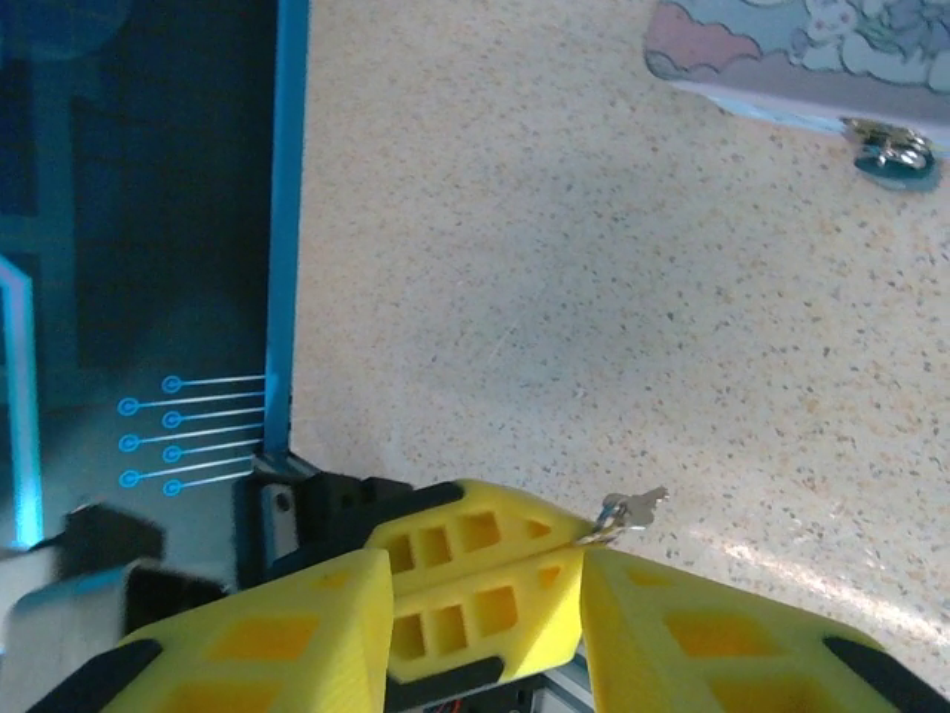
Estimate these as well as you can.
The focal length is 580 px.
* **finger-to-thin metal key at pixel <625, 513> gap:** 67mm
